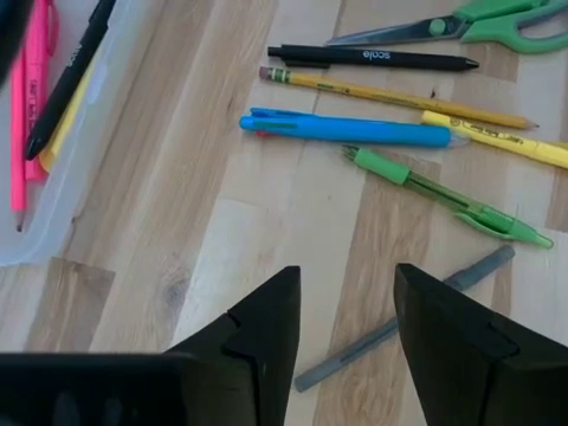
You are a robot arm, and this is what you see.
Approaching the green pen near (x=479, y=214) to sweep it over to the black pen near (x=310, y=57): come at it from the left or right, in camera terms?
right

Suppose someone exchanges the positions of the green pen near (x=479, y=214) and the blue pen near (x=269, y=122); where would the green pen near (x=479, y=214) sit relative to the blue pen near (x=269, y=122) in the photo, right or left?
left

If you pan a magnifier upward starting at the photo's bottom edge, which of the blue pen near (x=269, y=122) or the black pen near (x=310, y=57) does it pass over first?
the blue pen

